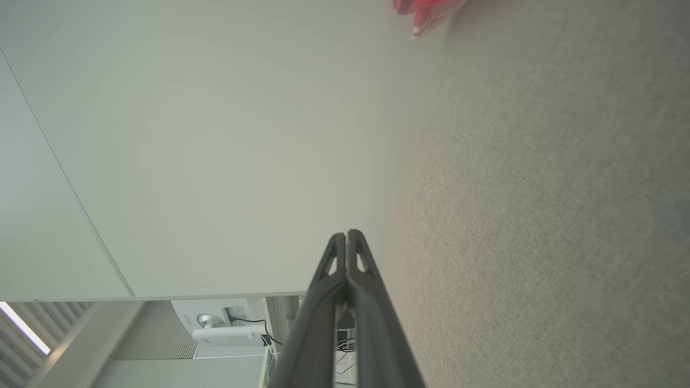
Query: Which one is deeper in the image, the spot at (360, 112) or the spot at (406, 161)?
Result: The spot at (360, 112).
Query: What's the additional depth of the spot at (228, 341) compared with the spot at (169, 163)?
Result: 67.6 cm.
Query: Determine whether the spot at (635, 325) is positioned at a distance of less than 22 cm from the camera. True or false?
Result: True.
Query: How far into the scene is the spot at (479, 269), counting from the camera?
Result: 20.5 cm.
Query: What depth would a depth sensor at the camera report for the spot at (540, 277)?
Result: 15.2 cm.
